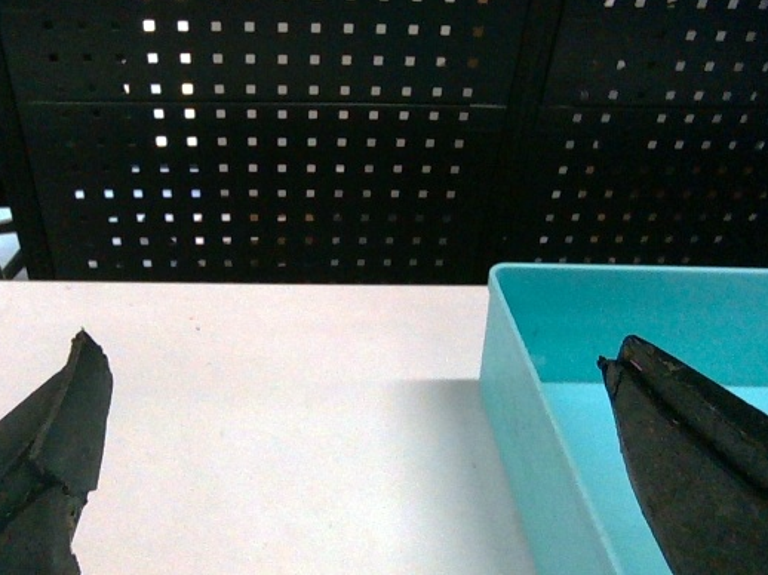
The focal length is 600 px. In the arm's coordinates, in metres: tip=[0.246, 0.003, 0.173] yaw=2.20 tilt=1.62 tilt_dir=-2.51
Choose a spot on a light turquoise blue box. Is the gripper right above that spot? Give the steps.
Light turquoise blue box: pixel (568, 494)
Spot straight below the gripper: below the picture
Gap right in the picture ≈ 0.104 m
Gap up in the picture ≈ 0.096 m
Picture right, in the arm's axes = (cos(yaw), sin(yaw)) = (cos(2.20), sin(2.20)) = (-0.589, 0.808)
Picture up, in the arm's axes = (-sin(yaw), cos(yaw)) = (-0.808, -0.589)
Move = gap right × picture right + gap up × picture up = 0.104 × (-0.589, 0.808) + 0.096 × (-0.808, -0.589) = (-0.139, 0.027) m
New position = tip + move = (0.246, 0.003) + (-0.139, 0.027) = (0.107, 0.030) m
Length of the move = √((-0.139)² + 0.027²) = 0.142 m
Lined up (within 0.02 m)? 0.142 ≥ 0.02, so no
